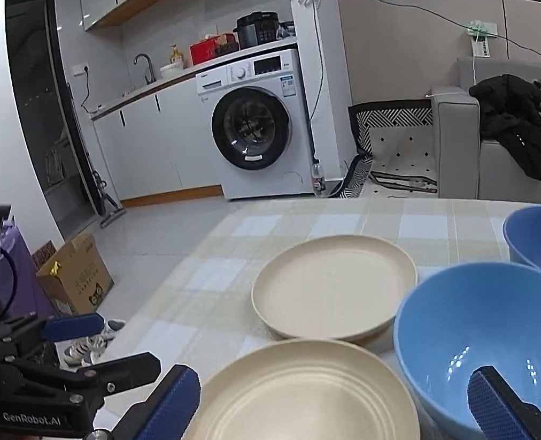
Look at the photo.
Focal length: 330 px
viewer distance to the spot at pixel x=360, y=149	2.31 m
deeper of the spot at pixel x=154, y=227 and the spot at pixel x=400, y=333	the spot at pixel x=154, y=227
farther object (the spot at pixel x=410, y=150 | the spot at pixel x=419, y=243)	the spot at pixel x=410, y=150
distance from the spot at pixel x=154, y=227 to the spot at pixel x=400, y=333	2.42 m
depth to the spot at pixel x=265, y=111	1.95 m
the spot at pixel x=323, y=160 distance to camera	1.95 m
